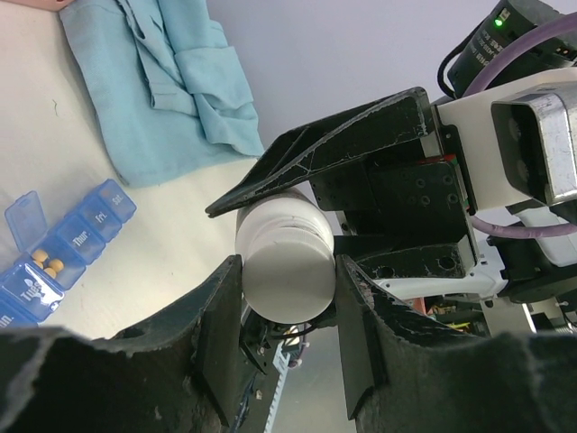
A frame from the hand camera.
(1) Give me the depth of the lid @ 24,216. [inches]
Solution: Close to 9.2 in.
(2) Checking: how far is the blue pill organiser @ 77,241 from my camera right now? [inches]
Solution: Depth: 10.9 in.
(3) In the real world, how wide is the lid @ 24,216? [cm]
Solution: Around 2.5 cm across.
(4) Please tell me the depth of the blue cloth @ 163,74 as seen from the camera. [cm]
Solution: The blue cloth @ 163,74 sits about 47.0 cm away.
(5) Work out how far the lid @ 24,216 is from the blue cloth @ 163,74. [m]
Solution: The distance is about 0.303 m.
